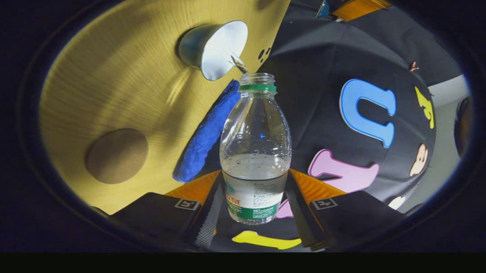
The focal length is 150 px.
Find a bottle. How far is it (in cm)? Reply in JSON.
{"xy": [255, 143], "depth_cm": 10.9}
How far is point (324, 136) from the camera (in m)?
0.522
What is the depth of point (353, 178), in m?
0.415
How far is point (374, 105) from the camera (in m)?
0.529
